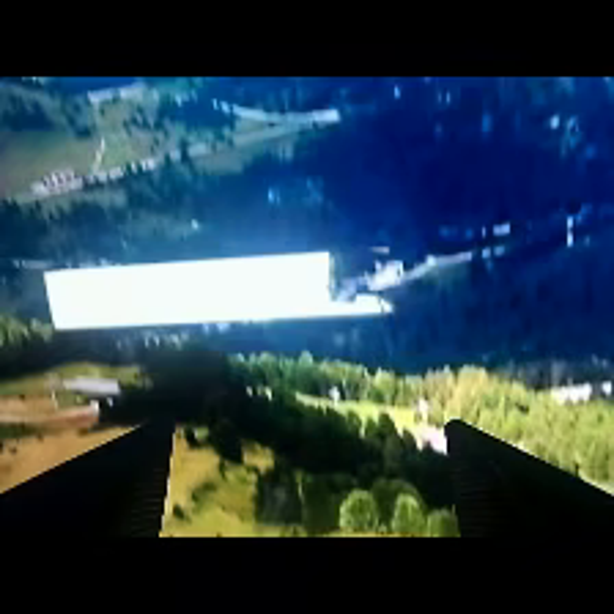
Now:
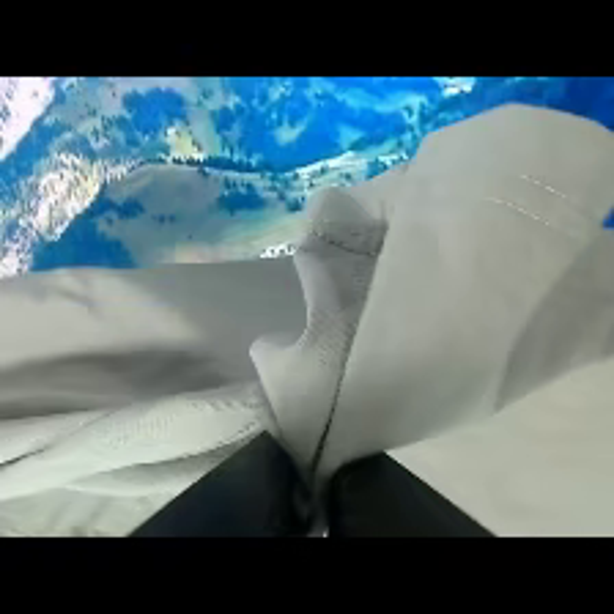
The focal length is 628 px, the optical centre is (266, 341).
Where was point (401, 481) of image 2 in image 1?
on the gripper
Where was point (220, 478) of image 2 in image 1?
on the gripper
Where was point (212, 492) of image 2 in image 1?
on the gripper
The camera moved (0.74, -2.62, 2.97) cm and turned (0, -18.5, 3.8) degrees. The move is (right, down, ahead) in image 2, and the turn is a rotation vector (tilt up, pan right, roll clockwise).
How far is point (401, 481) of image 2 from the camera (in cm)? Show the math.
Match in image 1: it moves with the camera, so can't triangulate
Estimated depth ≈ 12.4 cm
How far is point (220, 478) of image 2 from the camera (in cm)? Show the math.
Match in image 1: it moves with the camera, so can't triangulate
Estimated depth ≈ 12.4 cm
